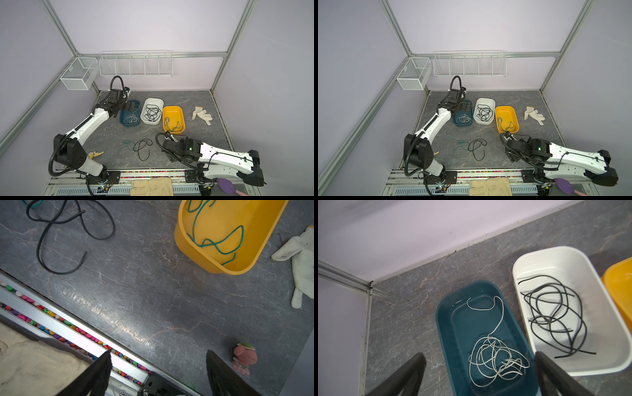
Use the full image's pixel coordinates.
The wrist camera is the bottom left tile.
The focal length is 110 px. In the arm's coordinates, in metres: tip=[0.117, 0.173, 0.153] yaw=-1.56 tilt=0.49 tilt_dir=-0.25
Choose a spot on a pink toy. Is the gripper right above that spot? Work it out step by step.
Pink toy: at (244, 358)
Where the gripper would land: (147, 319)
Offset right in the image ≈ 0.207 m
Offset up in the image ≈ -0.078 m
Image right, in the arm's axes = (cos(yaw), sin(yaw)) = (cos(-1.56), sin(-1.56)) = (0.011, -1.000)
Image up, in the arm's axes = (-sin(yaw), cos(yaw)) = (1.000, 0.011)
Move = offset right × image right + offset up × image up = 0.207 × (0.011, -1.000) + (-0.078) × (1.000, 0.011) = (-0.076, -0.208) m
Goal = tip + move = (0.117, 0.173) + (-0.076, -0.208) = (0.041, -0.035) m
Length of the move = √((-0.076)² + (-0.208)²) = 0.221 m
Lined up (within 0.02 m)? 0.221 ≥ 0.02, so no
